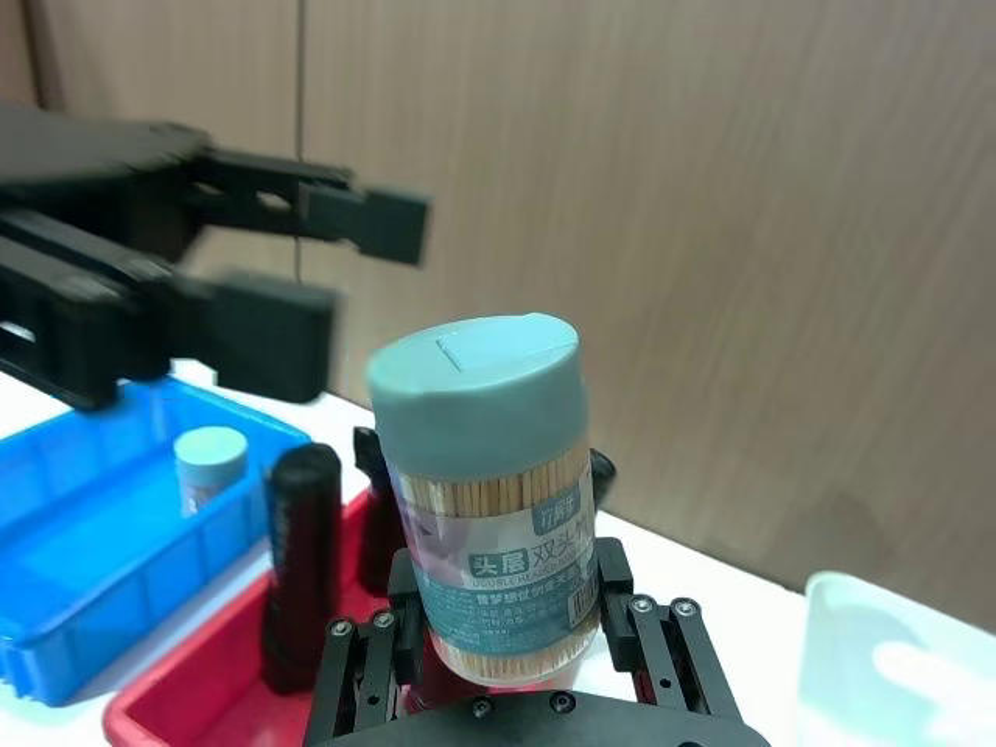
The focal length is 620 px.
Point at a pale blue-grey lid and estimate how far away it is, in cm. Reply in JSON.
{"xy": [478, 397], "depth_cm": 10.6}
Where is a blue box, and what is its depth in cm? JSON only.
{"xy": [101, 551], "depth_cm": 45.2}
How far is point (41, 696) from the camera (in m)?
0.34
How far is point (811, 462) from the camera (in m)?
0.50
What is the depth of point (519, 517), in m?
0.12
